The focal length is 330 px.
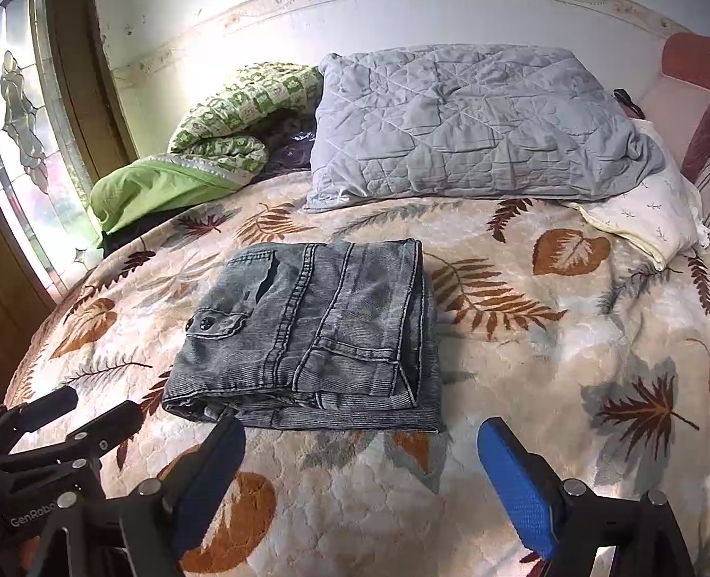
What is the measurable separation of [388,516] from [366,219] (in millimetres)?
430

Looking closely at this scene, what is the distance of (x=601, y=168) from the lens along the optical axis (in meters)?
0.384

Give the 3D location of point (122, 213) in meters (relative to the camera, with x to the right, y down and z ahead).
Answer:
(-0.533, -0.190, 0.605)

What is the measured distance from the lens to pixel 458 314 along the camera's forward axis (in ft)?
1.025

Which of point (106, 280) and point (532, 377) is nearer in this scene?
point (532, 377)

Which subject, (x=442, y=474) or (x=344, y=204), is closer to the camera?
(x=442, y=474)

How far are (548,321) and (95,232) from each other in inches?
51.37

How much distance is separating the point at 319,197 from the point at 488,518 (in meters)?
0.557

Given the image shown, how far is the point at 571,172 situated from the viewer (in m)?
0.422

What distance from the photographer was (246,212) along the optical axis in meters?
0.621

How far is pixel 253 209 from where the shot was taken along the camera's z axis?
62.8 centimetres

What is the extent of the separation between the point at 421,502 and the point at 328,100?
681 millimetres

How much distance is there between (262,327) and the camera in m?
0.268

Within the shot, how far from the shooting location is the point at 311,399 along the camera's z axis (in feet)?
0.747

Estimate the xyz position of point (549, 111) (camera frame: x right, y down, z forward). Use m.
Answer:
(0.320, -0.309, 0.420)

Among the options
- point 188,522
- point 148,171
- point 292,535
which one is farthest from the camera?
point 148,171

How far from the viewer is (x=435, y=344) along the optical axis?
10.68 inches

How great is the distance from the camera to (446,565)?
145mm

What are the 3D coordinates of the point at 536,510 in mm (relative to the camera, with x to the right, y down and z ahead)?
(49, 57, 61)

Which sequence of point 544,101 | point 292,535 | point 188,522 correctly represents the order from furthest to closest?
point 544,101
point 292,535
point 188,522

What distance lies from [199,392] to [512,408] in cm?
24.5

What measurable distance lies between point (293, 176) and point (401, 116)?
0.919ft

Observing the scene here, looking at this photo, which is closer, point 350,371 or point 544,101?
point 350,371
